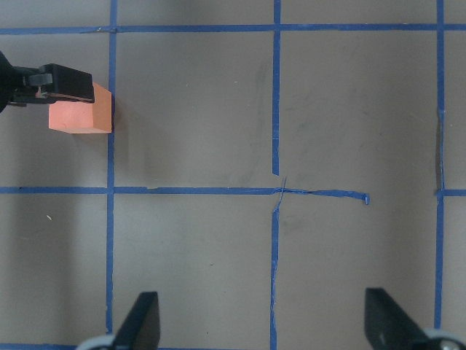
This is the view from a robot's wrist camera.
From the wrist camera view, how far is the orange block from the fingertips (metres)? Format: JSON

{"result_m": 0.379}

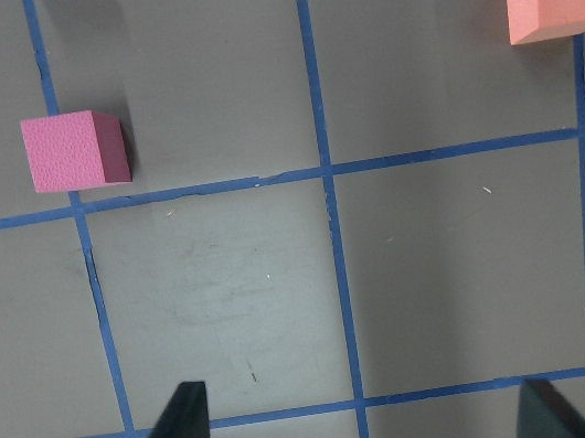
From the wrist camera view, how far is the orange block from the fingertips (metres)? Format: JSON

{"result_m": 0.360}

